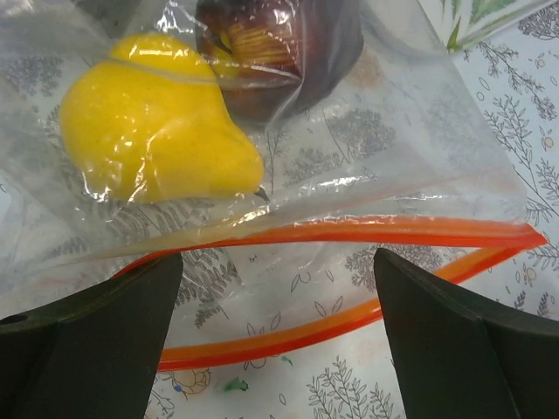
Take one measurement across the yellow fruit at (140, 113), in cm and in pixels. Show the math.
Physical span ≈ 7.5 cm
Edges: (110, 59), (187, 196)
Apparent span = √((187 - 110)² + (196 - 59)²) = 157 px
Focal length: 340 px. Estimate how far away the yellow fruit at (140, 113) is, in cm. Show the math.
Distance from the camera = focal length × physical span / apparent span = 340 × 7.5 / 157 = 16.2 cm
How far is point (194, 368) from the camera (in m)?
0.18
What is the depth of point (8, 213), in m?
0.17
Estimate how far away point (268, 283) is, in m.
0.19
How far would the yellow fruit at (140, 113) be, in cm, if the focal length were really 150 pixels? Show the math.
Distance from the camera = focal length × physical span / apparent span = 150 × 7.5 / 157 = 7.2 cm
